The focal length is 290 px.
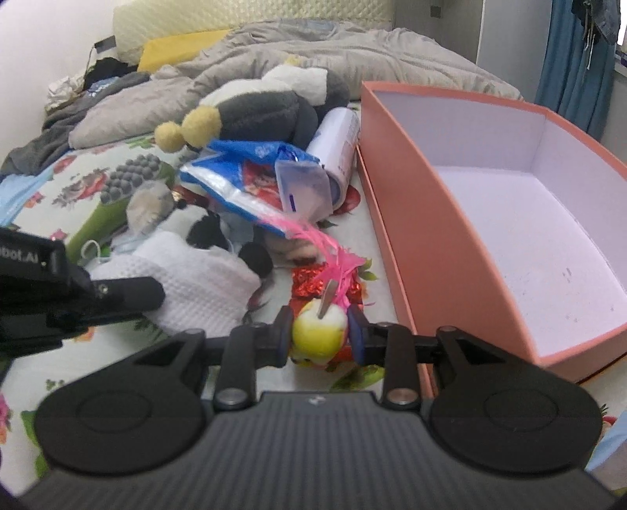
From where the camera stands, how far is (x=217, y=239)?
0.729 feet

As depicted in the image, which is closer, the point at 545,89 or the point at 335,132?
the point at 335,132

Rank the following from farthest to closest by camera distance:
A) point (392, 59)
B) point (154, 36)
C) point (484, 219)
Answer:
point (154, 36) > point (392, 59) > point (484, 219)

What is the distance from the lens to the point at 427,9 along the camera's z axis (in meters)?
1.48

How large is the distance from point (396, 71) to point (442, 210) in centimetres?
60.0

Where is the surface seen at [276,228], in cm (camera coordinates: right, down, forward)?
(-3.3, -1.1, 22.9)

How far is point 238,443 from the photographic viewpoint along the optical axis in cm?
4.2

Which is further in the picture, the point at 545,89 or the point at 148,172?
the point at 545,89

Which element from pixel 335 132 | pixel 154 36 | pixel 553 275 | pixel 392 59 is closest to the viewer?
pixel 553 275

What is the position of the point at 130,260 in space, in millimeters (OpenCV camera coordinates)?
(-107, 10, 141)

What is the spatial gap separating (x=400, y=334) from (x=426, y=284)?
0.249 ft

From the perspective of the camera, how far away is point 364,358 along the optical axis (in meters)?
0.09

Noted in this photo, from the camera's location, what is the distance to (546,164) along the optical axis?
342 mm

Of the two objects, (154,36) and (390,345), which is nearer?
(390,345)

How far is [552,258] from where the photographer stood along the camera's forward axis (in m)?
0.25

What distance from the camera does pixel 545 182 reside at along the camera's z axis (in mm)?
353

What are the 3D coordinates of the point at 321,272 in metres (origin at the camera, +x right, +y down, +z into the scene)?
(0.002, 0.023, 0.223)

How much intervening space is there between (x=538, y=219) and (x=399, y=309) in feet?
0.84

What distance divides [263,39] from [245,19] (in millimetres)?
956

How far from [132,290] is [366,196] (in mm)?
265

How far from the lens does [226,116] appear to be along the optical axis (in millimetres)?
293

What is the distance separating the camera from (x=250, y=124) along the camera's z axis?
1.008 feet

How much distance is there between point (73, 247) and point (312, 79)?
40.6 centimetres
